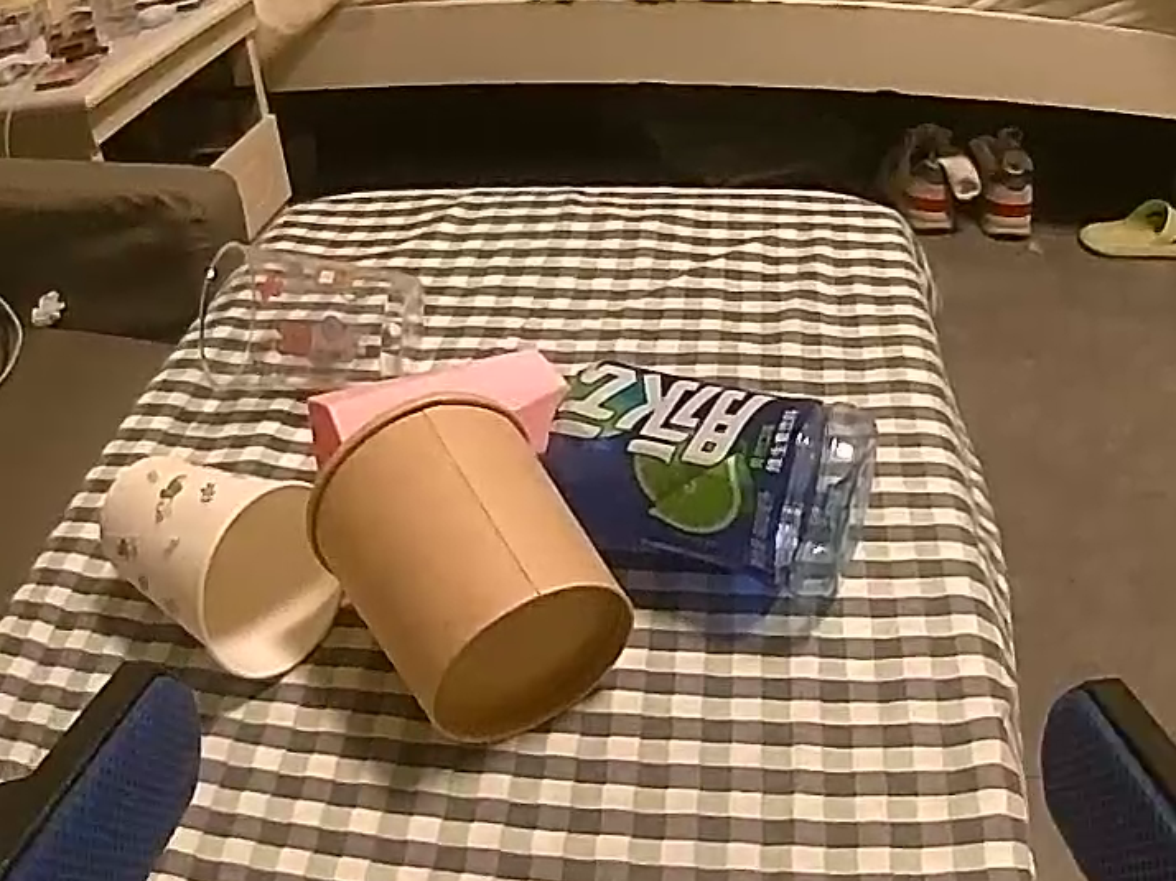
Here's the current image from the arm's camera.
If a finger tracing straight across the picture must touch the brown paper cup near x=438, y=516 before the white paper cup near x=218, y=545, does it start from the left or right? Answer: right
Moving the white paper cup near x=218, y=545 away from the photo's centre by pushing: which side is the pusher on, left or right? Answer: right
